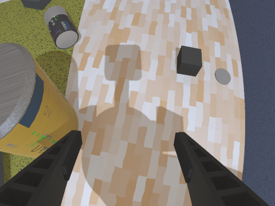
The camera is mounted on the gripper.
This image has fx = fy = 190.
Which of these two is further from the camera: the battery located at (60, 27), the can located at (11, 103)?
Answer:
battery
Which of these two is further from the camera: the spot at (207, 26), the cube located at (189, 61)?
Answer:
spot at (207, 26)
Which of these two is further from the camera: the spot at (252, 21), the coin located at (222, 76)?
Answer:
spot at (252, 21)
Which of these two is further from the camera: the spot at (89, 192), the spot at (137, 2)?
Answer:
spot at (137, 2)
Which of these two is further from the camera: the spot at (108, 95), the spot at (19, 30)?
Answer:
spot at (19, 30)
